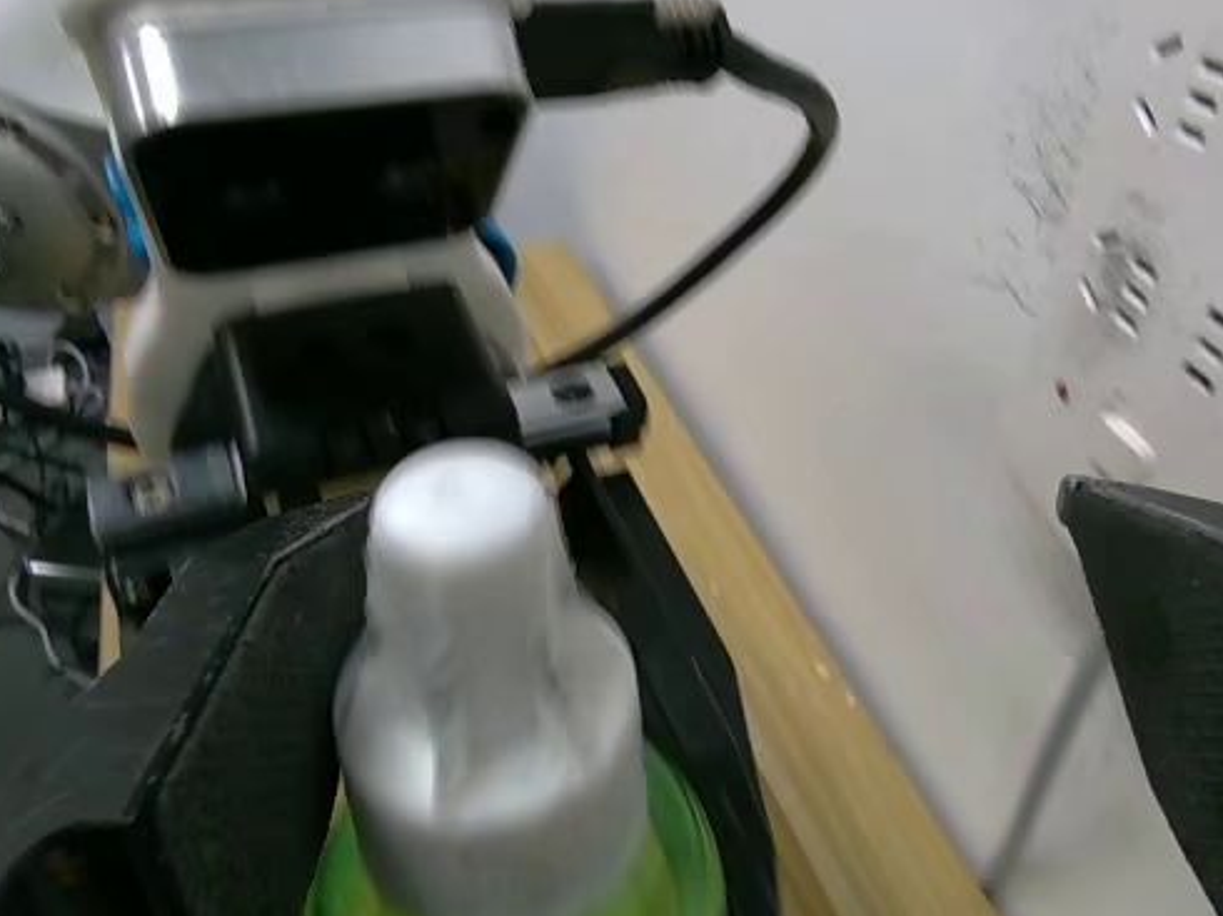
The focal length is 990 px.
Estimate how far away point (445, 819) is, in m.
0.081
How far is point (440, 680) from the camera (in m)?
0.080
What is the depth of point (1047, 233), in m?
0.283
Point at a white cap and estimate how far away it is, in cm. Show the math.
Location: (487, 710)
Edge pixels: (334, 712), (635, 679)
Apparent size = √((635 − 334)² + (712 − 679)²) = 303 px
True size ≈ 2.7 cm
Depth = focal length × true size ÷ apparent size = 990 × 2.7 ÷ 303 = 8.8 cm
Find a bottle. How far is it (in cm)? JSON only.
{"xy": [522, 864], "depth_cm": 8.3}
